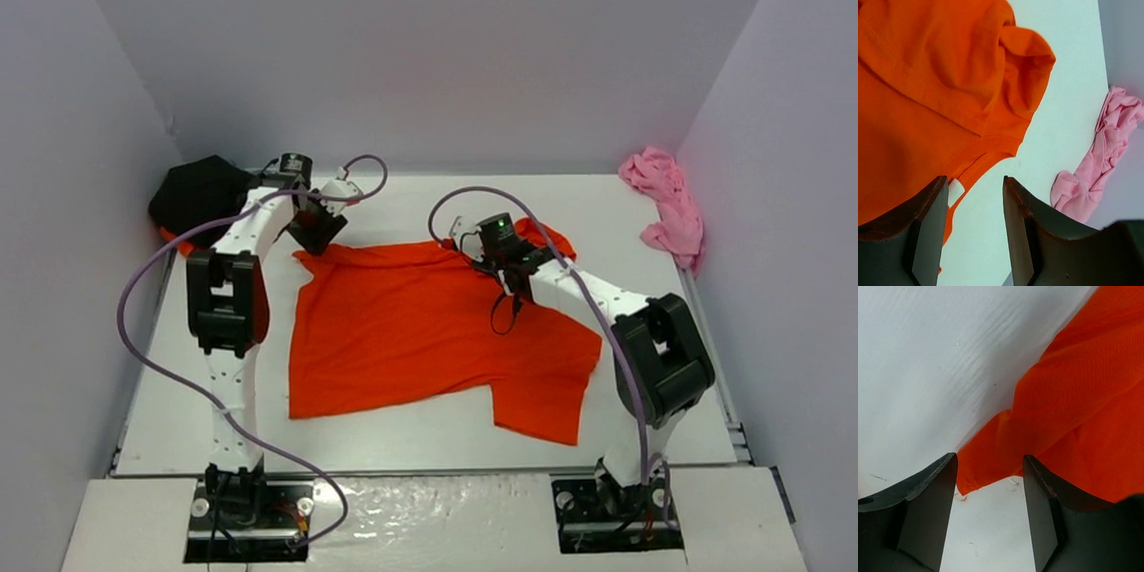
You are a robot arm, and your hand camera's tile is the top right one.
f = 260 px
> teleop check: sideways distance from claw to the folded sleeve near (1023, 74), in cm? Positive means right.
4.9
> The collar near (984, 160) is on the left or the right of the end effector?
right
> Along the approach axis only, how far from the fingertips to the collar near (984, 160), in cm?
10.0
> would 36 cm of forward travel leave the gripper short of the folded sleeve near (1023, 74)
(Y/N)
N.
